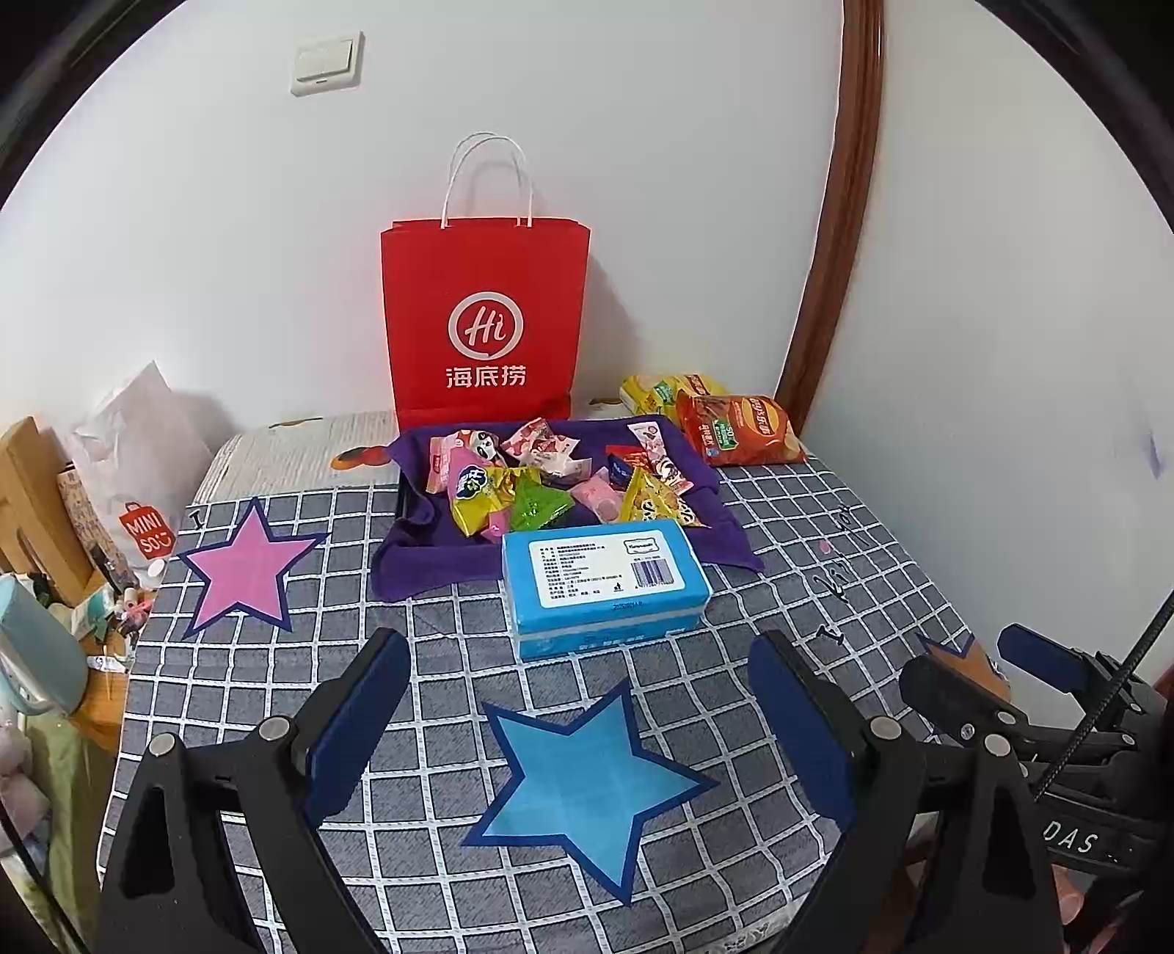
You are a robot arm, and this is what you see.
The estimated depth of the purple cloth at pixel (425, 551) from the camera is 37.3cm.
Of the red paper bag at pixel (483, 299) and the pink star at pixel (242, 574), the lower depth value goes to the pink star.
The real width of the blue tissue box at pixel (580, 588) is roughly 9.8cm.
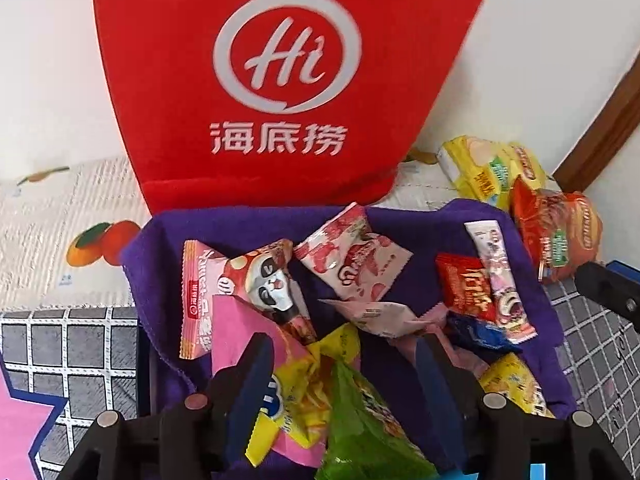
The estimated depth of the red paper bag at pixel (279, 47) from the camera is 14.5cm.
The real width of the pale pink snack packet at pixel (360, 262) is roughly 7.2cm.
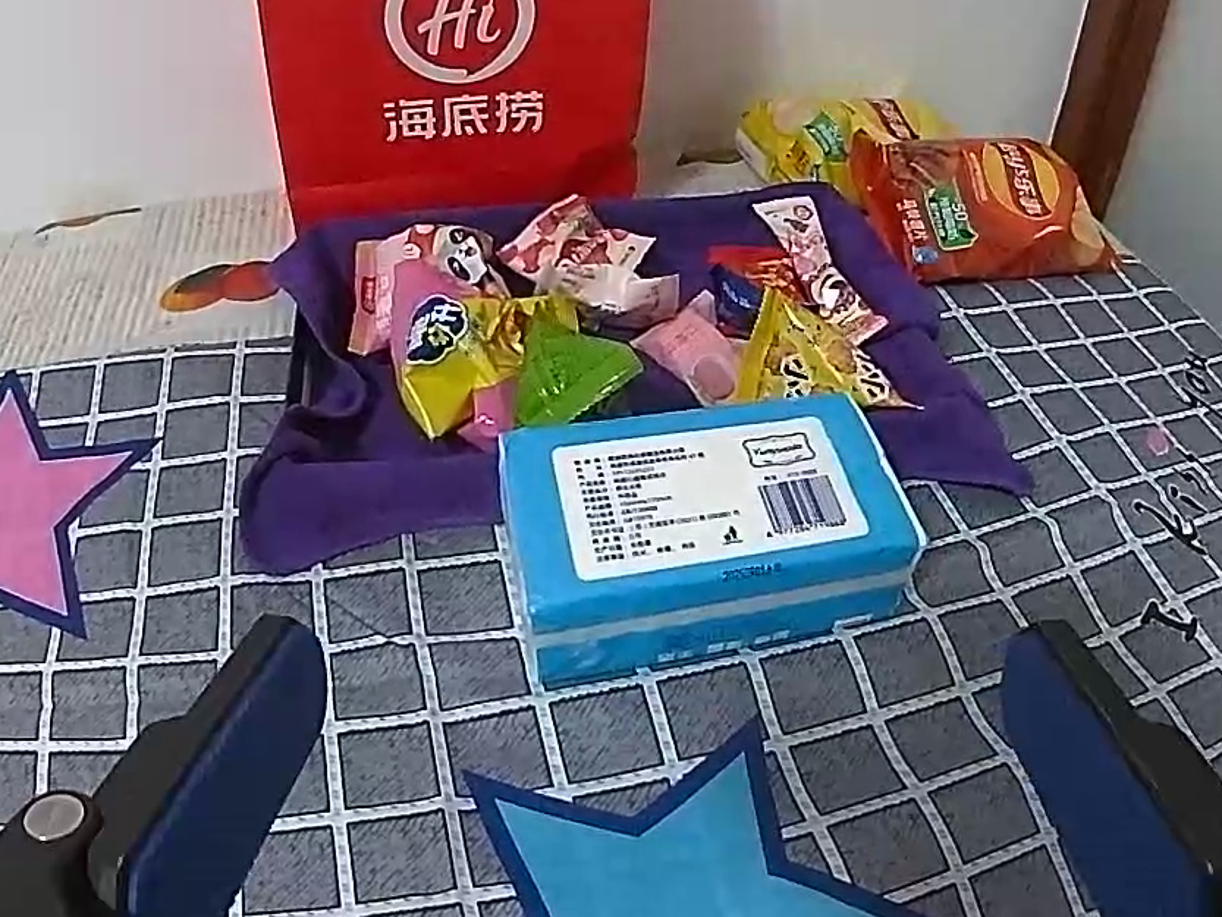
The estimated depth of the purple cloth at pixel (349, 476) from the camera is 37.1cm.
